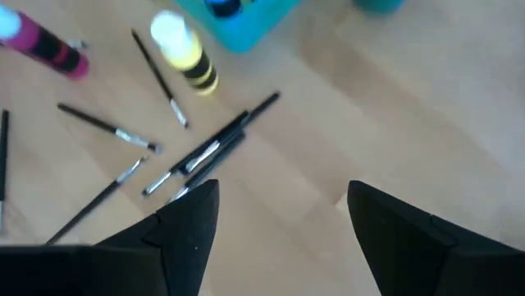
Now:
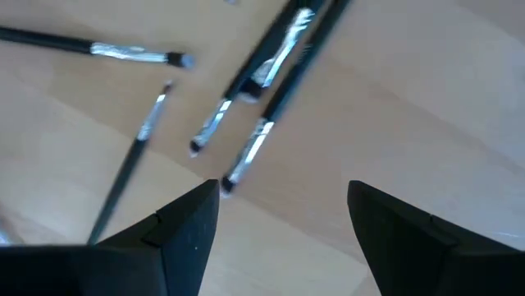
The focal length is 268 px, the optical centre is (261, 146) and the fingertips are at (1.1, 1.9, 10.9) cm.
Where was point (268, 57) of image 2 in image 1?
[195, 157]
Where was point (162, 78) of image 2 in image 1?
[142, 154]
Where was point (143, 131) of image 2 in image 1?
[121, 177]
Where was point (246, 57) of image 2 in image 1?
[187, 154]
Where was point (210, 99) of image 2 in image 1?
[162, 170]
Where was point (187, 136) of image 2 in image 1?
[143, 186]
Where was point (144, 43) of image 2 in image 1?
[141, 136]
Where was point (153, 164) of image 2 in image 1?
[117, 198]
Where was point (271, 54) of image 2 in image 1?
[196, 156]
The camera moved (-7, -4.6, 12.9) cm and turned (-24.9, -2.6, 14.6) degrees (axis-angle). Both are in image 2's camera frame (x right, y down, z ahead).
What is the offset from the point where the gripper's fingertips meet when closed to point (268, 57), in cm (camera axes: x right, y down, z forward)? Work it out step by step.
Same point in image 1: (195, 157)
Lens distortion: small
Corrected for the turn = (195, 157) rotated by (24.9, 2.6, -14.6) degrees = (194, 53)
Disparity in x = 194 − 268 = -74 px
Pixels from centre = 194 − 261 = -67 px
Depth = (focal length × move right − pixels from centre × move ahead) ÷ disparity = (268 × (-7) − (-67) × 12.9) ÷ (-74) = (-1876 − (-864.3)) ÷ (-74) = -1011.7 ÷ (-74) = 13.7 cm
Right of the camera = (x − centre x) × depth ÷ focal length = (268 − 261) × 13.7 ÷ 268 = 0.4 cm
Down from the camera = (y − centre y) × depth ÷ focal length = (57 − 146) × 13.7 ÷ 268 = -4.5 cm
From the fingertips = (right, down, depth) − fingertips = (0.4, -4.5, 13.7) − (1.1, 1.9, 10.9) = (-0.7, -6.4, 2.8) cm
Between the fingers? no
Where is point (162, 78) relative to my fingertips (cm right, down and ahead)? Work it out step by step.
Same point in image 1: (142, 154)
Lens distortion: small
Corrected for the turn = (142, 154) rotated by (24.9, 2.6, -14.6) degrees = (140, 65)
Disparity in x = 140 − 162 = -22 px
Pixels from centre = 140 − 261 = -121 px
Depth = (focal length × move right − pixels from centre × move ahead) ÷ disparity = (268 × (-7) − (-121) × 12.9) ÷ (-22) = (-1876 − (-1560.9)) ÷ (-22) = -315.1 ÷ (-22) = 14.3 cm
Right of the camera = (x − centre x) × depth ÷ focal length = (162 − 261) × 14.3 ÷ 268 = -5.3 cm
Down from the camera = (y − centre y) × depth ÷ focal length = (78 − 146) × 14.3 ÷ 268 = -3.6 cm
From the fingertips = (right, down, depth) − fingertips = (-5.3, -3.6, 14.3) − (1.1, 1.9, 10.9) = (-6.4, -5.5, 3.4) cm
Between the fingers? no
